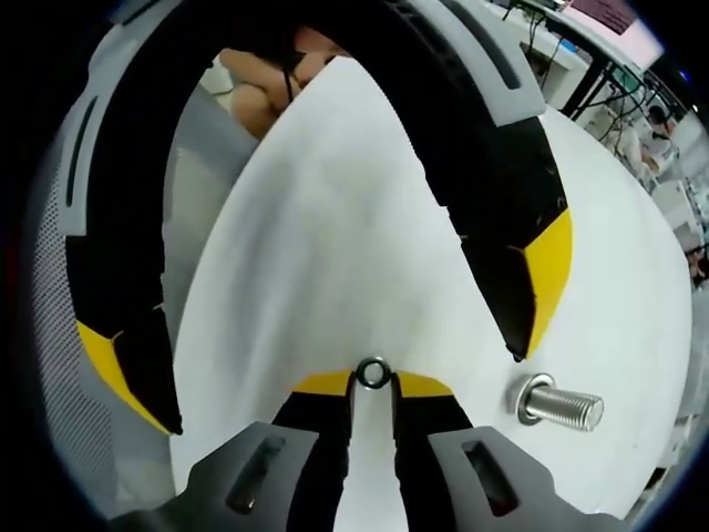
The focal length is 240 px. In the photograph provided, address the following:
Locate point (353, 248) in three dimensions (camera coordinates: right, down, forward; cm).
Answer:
(-0.5, -1.3, 13.9)

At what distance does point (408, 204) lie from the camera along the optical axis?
147 millimetres

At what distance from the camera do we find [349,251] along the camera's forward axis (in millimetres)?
139

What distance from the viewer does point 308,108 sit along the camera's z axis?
17.6cm

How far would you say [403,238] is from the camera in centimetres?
14.1

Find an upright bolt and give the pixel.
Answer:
[563, 406]

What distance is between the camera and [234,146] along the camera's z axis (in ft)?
0.50

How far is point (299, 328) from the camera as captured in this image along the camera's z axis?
12.8 cm

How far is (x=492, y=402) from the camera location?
0.11 metres

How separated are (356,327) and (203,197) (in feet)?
0.50

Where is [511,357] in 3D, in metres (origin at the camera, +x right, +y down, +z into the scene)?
(0.095, 0.055, 0.121)

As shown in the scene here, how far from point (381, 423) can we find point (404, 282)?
0.08 m

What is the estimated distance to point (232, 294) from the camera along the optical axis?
0.435ft

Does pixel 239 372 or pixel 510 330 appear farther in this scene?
pixel 239 372

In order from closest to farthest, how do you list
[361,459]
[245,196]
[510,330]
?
1. [510,330]
2. [361,459]
3. [245,196]

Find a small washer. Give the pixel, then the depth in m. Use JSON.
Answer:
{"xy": [361, 375], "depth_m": 0.121}

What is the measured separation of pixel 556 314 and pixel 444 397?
120 millimetres

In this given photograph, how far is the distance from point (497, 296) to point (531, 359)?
4.47 inches

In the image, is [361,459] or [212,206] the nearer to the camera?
[361,459]
